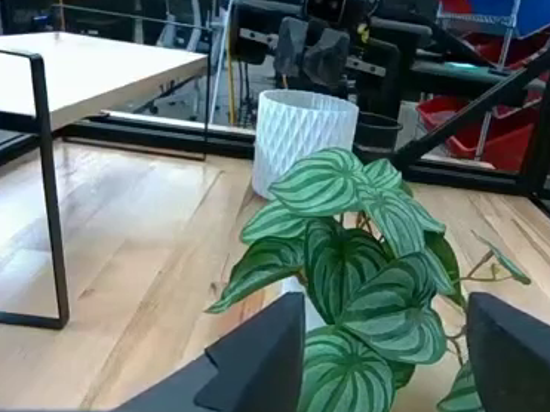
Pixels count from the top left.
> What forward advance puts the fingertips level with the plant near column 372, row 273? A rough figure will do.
Around 6 inches to go.
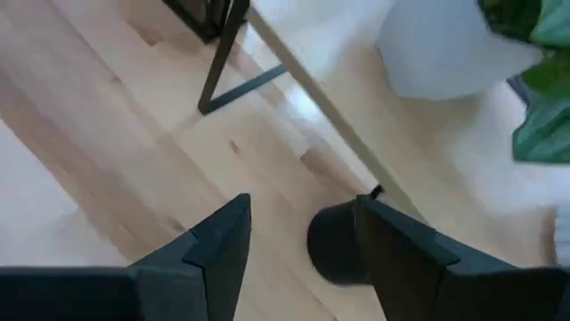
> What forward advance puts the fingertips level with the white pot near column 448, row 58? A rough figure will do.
Around 3 inches to go.
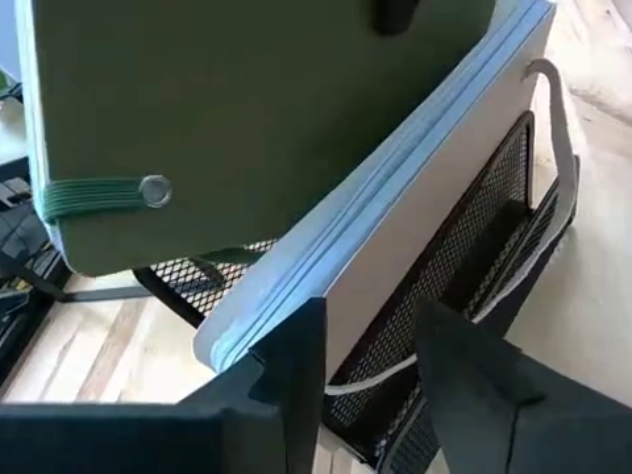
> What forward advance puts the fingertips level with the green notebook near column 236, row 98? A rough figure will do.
Around 1 inch to go.
